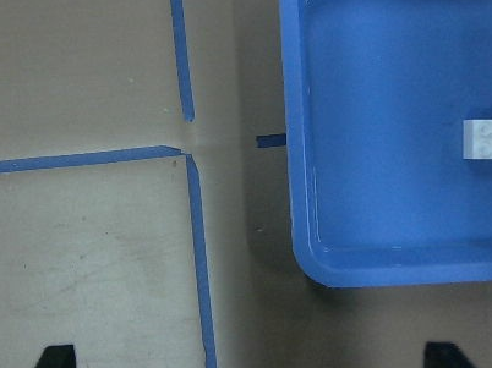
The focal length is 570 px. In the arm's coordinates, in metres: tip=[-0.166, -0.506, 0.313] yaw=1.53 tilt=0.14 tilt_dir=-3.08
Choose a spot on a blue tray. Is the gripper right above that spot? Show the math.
Blue tray: at (410, 40)
Going straight down, the gripper lands at: (232, 222)
Gap right in the image ~ 0.151 m
Gap up in the image ~ 0.149 m
Image right, in the arm's axes = (cos(yaw), sin(yaw)) = (cos(1.53), sin(1.53)) = (0.041, 0.999)
Image up, in the arm's axes = (-sin(yaw), cos(yaw)) = (-0.999, 0.041)
Move = gap right * image right + gap up * image up = 0.151 * (0.041, 0.999) + 0.149 * (-0.999, 0.041) = (-0.143, 0.157) m
New position = tip + move = (-0.166, -0.506) + (-0.143, 0.157) = (-0.309, -0.349) m
Distance to move = sqrt((-0.143)**2 + 0.157**2) = 0.212 m
Lined up (within 0.02 m)? 0.212 >= 0.02, so no
